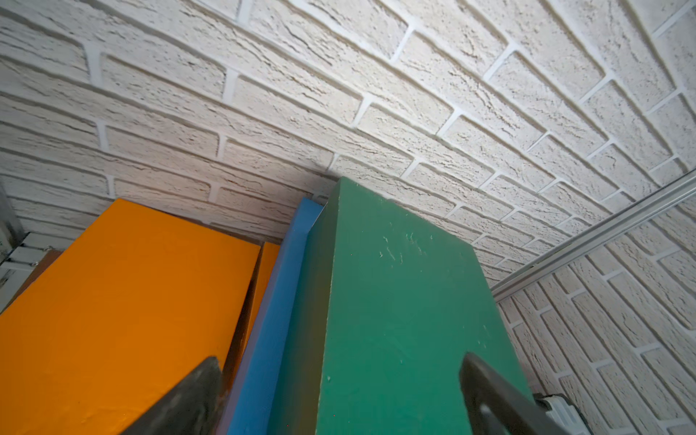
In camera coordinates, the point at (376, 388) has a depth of eighteen centimetres.
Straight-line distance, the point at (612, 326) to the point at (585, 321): five centimetres.
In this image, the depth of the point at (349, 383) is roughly seventeen centimetres.
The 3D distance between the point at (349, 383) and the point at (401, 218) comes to twenty-two centimetres.
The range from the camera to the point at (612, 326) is fifty-nine centimetres.
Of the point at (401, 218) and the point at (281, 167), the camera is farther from the point at (281, 167).
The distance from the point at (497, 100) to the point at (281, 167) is thirty-six centimetres.
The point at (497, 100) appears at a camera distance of thirty-seven centimetres.
